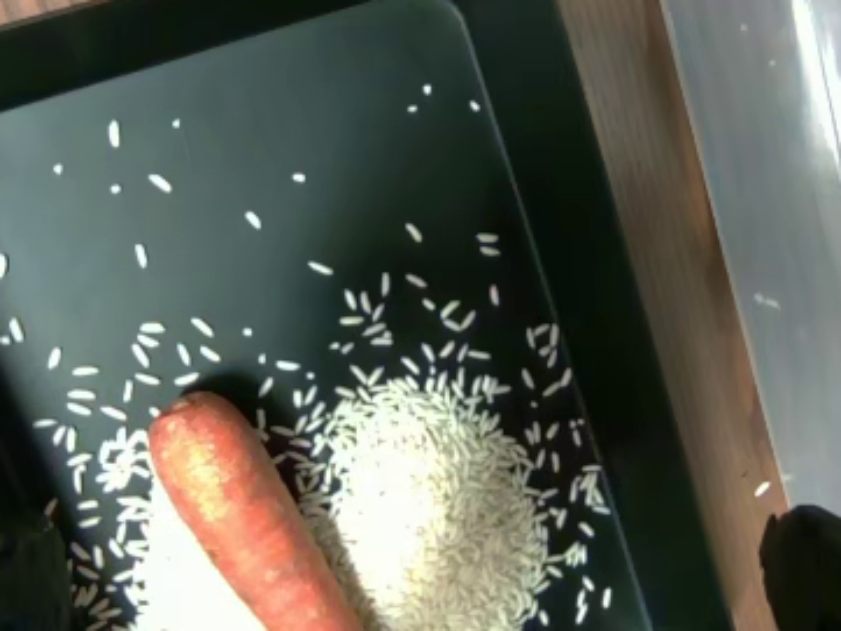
Vertically, in the gripper's view, how far is the black tray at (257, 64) from the jaws' center line (millimetres)? A rough figure will do.
=> up: 33 millimeters
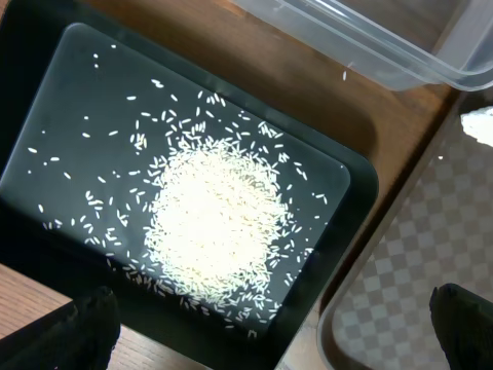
Vertically, in the gripper's view, how far is the shallow black tray at (36, 21) from the jaws' center line (millimetres)? A rough figure will do.
=> up: 74 millimeters
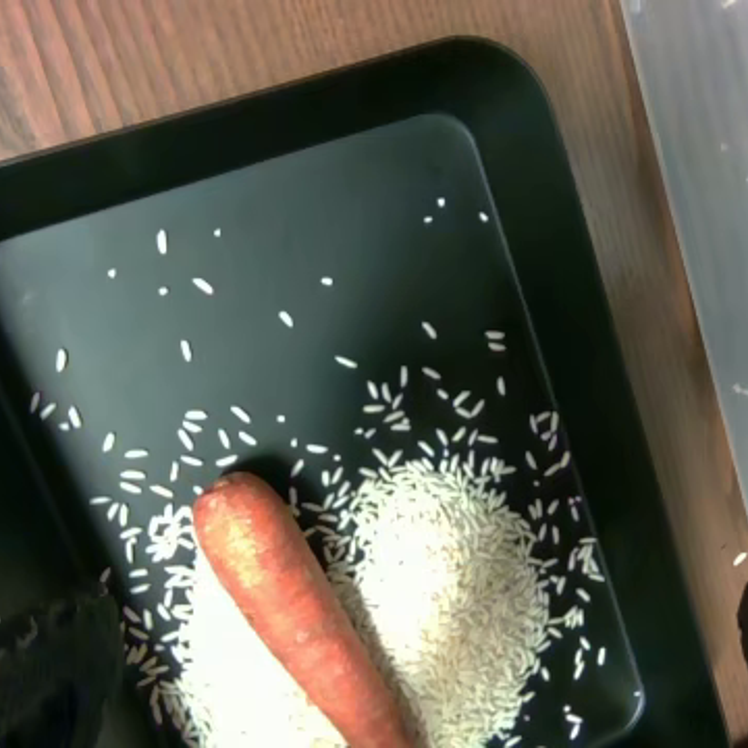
Vertically, in the gripper's view, how far is the black tray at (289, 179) from the jaws' center line (millimetres)? A rough figure will do.
=> up: 34 millimeters
